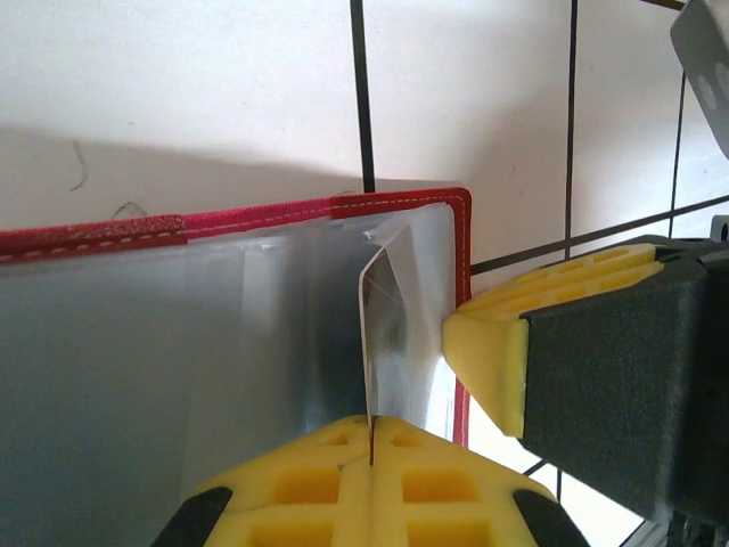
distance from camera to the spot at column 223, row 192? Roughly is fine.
105 mm.

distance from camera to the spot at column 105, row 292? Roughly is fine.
93 mm.

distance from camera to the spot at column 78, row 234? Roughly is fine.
89 mm.

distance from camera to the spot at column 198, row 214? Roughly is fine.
102 mm.

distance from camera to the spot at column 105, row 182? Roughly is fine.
91 mm.

